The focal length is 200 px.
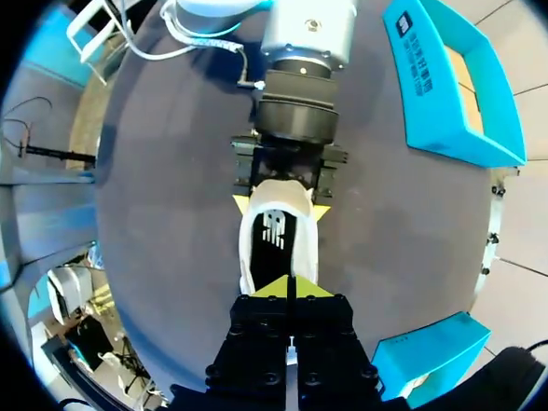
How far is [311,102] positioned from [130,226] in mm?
376

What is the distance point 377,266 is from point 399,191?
0.445ft

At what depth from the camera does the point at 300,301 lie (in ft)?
0.28

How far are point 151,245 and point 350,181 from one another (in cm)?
36.8

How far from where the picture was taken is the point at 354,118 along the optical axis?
279mm

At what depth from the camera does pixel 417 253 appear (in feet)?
0.96

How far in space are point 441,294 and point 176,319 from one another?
59.1 cm

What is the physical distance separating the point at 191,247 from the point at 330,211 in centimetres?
23.5

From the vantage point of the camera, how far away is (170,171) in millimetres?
298

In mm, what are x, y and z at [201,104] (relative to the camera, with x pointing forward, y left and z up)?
(287, 126, 169)

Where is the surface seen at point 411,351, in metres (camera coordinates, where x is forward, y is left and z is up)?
(0.242, -0.272, -0.307)

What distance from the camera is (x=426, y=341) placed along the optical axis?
0.829ft

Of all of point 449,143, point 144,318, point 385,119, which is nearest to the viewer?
point 449,143

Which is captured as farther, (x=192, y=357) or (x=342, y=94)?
(x=192, y=357)

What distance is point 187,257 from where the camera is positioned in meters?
0.31

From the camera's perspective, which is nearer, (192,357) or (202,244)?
(202,244)

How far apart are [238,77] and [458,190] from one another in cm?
48.9

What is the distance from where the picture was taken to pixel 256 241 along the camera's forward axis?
251mm

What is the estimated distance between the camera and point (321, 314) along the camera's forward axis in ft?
0.25

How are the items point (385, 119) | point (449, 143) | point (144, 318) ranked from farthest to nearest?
point (144, 318), point (385, 119), point (449, 143)

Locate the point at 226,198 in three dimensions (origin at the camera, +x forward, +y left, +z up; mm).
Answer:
(298, 74, 10)

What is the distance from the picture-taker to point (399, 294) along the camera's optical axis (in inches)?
11.78

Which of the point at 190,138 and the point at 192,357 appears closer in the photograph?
the point at 190,138
